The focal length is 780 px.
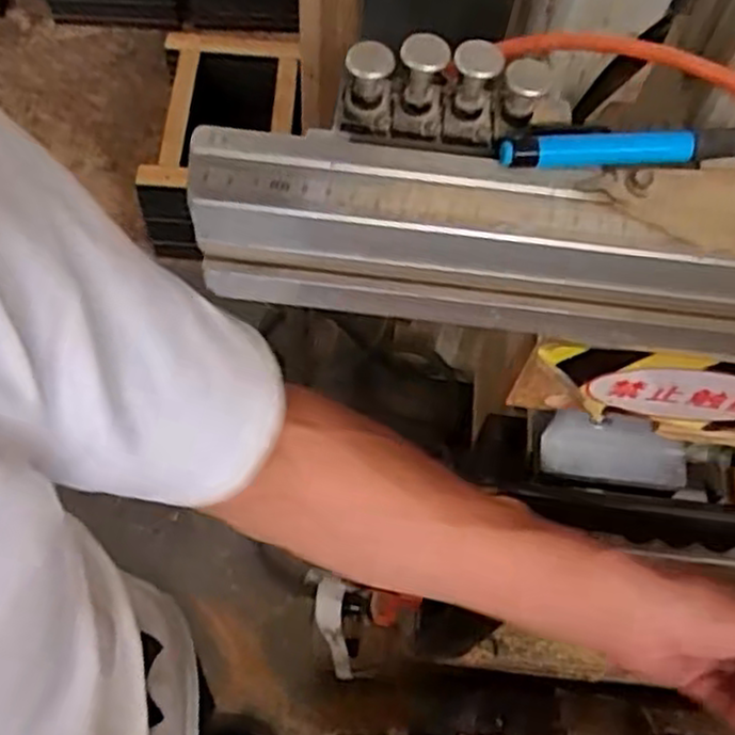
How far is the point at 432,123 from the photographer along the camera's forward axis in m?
0.325

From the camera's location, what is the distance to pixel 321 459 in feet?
1.357

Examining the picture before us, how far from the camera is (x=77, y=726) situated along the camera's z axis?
0.336 m

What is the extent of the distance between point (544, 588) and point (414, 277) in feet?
0.663

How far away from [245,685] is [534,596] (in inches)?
43.88

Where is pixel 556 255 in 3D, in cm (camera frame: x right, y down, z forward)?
(7.9, -4.7, 32.7)

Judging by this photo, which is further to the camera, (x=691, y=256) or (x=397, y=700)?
(x=397, y=700)

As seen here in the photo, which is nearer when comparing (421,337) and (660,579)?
(660,579)

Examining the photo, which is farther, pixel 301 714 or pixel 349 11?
pixel 301 714

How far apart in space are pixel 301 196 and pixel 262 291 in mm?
64

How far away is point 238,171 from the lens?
1.052 ft

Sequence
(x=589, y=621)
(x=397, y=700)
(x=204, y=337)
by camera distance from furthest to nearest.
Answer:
1. (x=397, y=700)
2. (x=589, y=621)
3. (x=204, y=337)

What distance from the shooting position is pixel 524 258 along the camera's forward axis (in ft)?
1.087

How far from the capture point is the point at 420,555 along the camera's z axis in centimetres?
43.0

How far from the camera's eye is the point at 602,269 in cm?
33.2

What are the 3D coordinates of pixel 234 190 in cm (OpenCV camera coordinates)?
(-5.5, -7.2, 31.9)

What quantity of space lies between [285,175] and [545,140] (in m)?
0.106

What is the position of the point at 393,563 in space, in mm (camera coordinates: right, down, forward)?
(14, 110, 435)

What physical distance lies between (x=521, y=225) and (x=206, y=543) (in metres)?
1.294

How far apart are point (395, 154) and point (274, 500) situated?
197 millimetres

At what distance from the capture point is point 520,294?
355 millimetres

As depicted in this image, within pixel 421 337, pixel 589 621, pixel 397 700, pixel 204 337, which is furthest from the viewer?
pixel 421 337

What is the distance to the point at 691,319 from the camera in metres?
0.361
